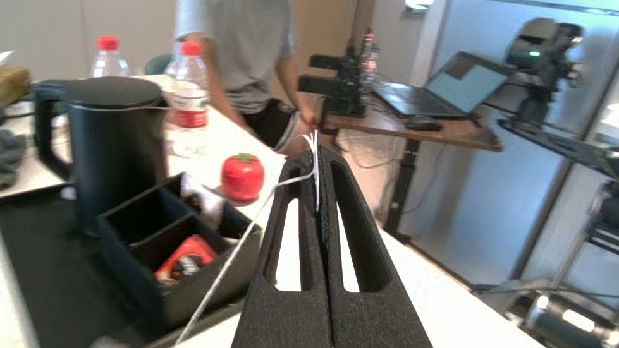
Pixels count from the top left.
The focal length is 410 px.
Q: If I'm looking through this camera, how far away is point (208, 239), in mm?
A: Around 448 mm.
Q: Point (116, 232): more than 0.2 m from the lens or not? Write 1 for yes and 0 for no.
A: 1
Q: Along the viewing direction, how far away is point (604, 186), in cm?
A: The depth is 110.4 cm.
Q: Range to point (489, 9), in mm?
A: Approximately 1598 mm.
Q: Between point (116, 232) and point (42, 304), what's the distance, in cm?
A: About 10.7 cm, straight-line.
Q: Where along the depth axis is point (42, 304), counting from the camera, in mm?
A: I'd estimate 421 mm.
